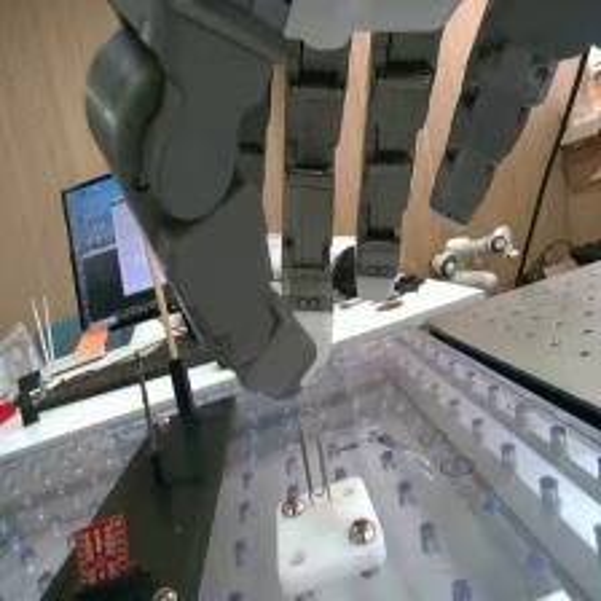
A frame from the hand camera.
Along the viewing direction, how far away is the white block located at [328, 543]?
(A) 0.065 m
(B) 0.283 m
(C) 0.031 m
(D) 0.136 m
(D)
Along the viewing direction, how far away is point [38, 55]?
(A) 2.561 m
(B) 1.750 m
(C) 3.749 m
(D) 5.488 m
(A)
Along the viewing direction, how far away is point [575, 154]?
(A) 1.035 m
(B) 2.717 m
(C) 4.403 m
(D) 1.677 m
(B)
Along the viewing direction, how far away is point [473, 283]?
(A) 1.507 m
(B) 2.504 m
(B)
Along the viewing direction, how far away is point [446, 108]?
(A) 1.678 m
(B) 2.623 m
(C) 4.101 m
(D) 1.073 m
(B)
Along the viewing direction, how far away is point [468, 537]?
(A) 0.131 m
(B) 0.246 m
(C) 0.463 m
(A)
